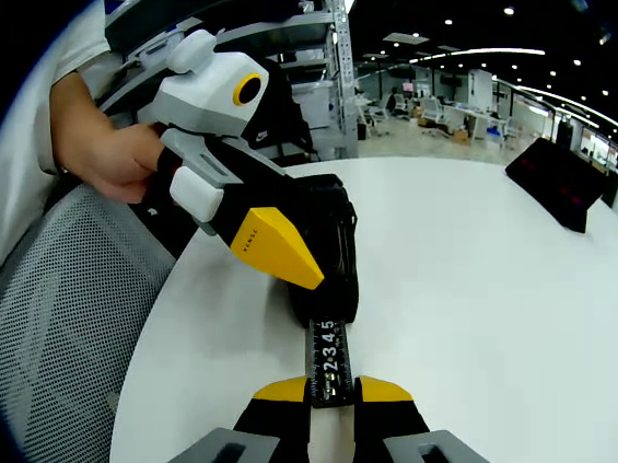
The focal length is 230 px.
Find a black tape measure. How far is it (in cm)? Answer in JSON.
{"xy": [328, 371], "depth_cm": 11.8}
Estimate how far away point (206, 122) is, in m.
0.111
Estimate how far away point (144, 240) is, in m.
0.214
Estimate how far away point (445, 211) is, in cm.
26.9
